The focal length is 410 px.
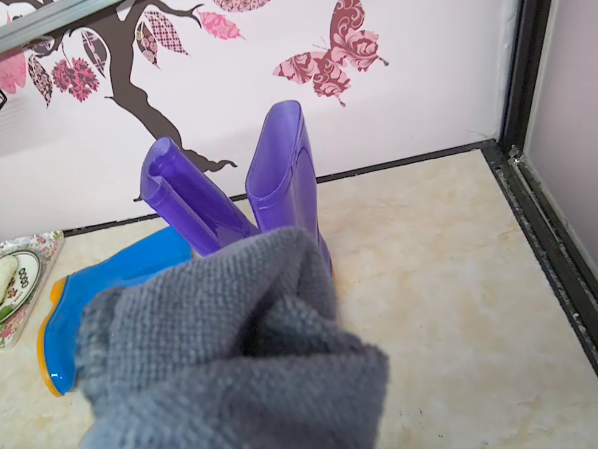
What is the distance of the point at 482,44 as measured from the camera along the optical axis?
0.738 metres

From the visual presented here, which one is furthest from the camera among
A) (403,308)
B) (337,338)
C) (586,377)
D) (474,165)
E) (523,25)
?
(474,165)

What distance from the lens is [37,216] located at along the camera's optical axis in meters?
0.927

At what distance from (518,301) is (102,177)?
0.794 meters

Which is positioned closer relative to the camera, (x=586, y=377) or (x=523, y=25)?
(x=586, y=377)

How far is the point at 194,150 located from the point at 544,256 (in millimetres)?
613

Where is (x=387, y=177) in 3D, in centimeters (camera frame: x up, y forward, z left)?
(8.1, 80.4, -15.3)

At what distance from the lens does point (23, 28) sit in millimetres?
629

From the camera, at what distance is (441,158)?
0.800 metres

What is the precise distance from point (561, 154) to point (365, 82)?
1.020ft

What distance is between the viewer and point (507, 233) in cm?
66.6

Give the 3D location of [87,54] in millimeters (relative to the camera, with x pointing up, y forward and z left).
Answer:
(287, 687, 384)

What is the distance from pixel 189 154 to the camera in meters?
0.835

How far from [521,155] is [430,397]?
47.5 centimetres

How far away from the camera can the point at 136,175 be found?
86.0cm

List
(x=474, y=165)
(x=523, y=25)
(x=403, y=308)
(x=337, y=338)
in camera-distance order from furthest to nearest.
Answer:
(x=474, y=165), (x=523, y=25), (x=403, y=308), (x=337, y=338)

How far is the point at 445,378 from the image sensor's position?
542mm

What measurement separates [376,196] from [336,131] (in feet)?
0.479

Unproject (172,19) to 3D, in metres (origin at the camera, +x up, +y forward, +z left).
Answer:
(0.320, 0.665, 0.215)

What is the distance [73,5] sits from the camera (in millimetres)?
616

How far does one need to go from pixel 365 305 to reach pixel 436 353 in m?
0.111

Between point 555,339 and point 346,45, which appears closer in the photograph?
point 555,339

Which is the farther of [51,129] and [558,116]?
[51,129]
